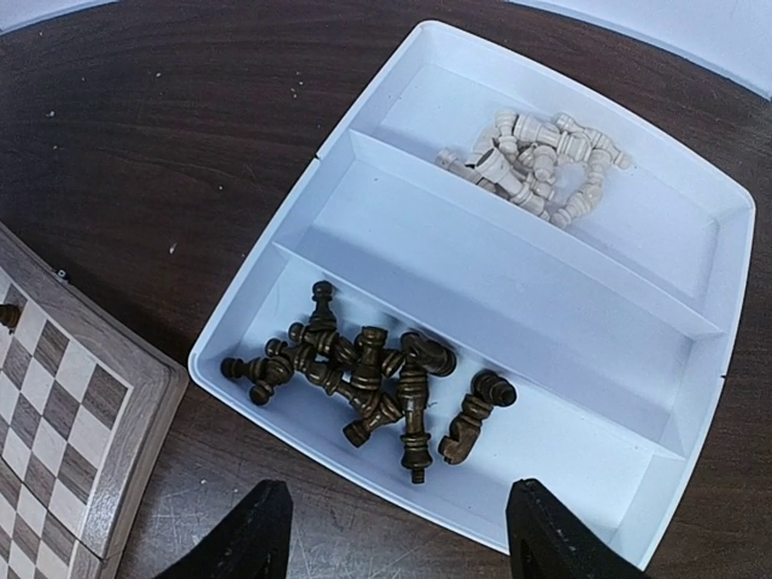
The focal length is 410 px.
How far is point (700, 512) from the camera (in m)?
0.20
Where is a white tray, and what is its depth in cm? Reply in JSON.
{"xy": [607, 316], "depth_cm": 22.6}
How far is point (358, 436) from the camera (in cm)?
20.3
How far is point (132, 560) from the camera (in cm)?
19.5
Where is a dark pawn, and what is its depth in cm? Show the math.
Position in the image: (438, 358)
Endpoints: (401, 339), (454, 369)
Span in pixels = √((454 − 401)² + (369 − 339)²) = 61 px
Actual span ≈ 3.2 cm
Distance = focal length × actual span / span in pixels = 410 × 3.2 / 61 = 21.5 cm
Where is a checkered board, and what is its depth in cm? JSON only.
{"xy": [65, 403], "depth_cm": 19.8}
